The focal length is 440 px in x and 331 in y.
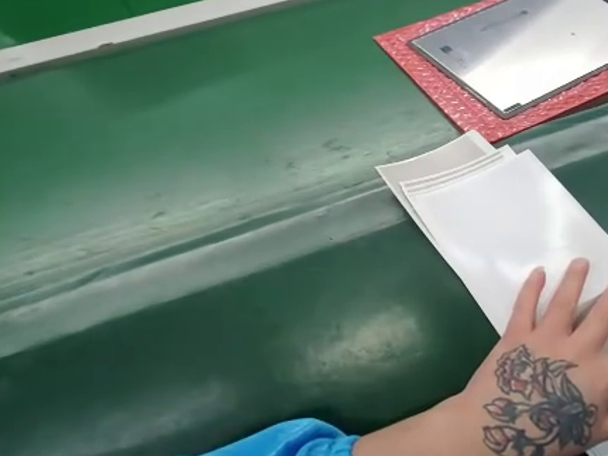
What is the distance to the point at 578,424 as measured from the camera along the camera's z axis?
0.703ft

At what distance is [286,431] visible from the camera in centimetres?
27.9

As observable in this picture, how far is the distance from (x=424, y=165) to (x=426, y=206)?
0.043 metres

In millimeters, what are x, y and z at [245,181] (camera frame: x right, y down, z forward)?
(-44, -53, 397)

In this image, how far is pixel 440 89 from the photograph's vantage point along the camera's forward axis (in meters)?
0.359

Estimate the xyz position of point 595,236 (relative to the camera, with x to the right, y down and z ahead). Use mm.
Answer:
(200, 11, 267)

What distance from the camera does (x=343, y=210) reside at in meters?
0.351

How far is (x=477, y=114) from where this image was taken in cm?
33.8

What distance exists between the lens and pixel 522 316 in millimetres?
265

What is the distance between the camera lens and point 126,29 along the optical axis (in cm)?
49.3

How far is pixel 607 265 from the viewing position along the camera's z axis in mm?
262

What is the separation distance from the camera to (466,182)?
0.989 ft

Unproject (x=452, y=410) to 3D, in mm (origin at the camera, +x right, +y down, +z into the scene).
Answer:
(81, 133, 242)
